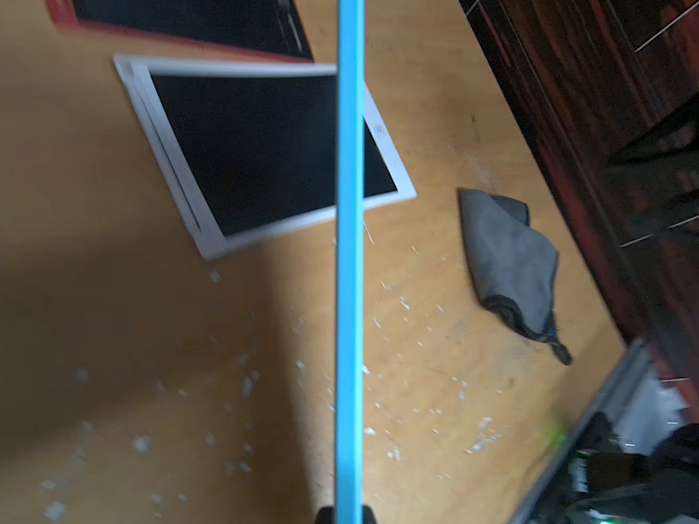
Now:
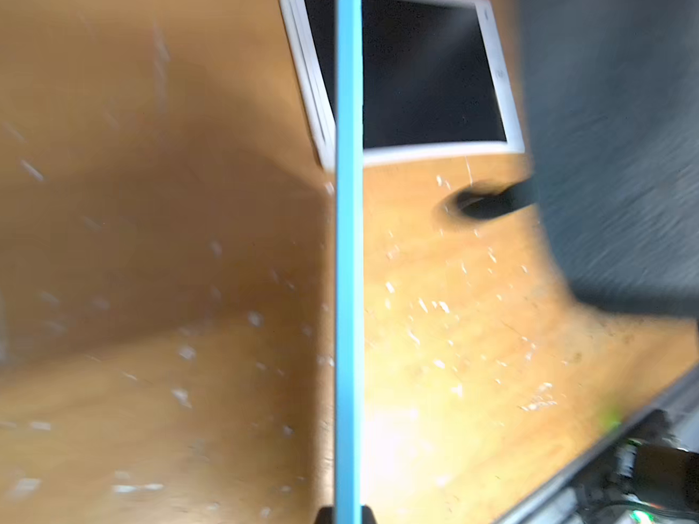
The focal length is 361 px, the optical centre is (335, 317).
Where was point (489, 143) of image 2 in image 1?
[379, 196]
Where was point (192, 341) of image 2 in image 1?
[62, 494]
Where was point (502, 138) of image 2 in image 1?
[392, 188]
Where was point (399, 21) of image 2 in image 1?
[269, 96]
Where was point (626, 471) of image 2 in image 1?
[581, 487]
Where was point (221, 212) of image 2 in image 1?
[84, 332]
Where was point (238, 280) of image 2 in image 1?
[116, 404]
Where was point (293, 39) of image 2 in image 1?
[151, 134]
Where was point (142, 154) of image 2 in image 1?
out of view
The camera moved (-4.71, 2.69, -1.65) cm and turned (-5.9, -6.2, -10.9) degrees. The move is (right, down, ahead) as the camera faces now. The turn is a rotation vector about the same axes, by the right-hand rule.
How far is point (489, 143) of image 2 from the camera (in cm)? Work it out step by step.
Match in image 1: (379, 196)
Lens distortion: small, but non-square pixels can throw off triangulation
Depth ≈ 37.9 cm
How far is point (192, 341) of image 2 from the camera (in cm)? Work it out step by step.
Match in image 1: (62, 494)
Lens distortion: small, but non-square pixels can throw off triangulation
Depth ≈ 23.9 cm
